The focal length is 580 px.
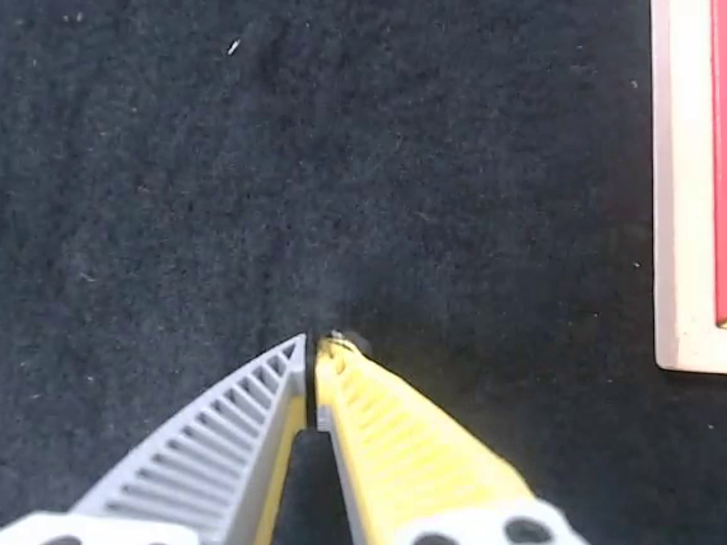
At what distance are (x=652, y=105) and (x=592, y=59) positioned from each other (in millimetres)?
19

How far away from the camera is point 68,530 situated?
69 mm

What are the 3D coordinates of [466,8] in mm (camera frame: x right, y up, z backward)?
(26, 67, -146)

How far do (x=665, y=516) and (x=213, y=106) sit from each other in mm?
144

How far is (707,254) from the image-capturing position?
14.2 cm

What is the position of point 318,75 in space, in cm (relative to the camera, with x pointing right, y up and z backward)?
(-1.1, 4.9, -14.4)

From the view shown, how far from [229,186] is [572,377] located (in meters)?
0.094

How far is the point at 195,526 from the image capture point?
0.241 feet

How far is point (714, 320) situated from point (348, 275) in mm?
87

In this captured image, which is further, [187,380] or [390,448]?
[187,380]

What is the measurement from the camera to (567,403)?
139 mm

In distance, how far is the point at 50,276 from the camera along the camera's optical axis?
0.138m

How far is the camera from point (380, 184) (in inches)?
5.59

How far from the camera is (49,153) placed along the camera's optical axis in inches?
5.51

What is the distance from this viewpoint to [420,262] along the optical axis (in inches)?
5.53

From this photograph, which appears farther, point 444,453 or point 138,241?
point 138,241

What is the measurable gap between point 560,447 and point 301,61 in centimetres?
11.2

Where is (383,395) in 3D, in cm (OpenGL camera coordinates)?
(0.4, -2.2, -10.4)

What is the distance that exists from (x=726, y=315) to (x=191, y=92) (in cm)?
13.9

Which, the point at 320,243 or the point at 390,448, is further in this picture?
the point at 320,243

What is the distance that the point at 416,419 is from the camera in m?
0.097
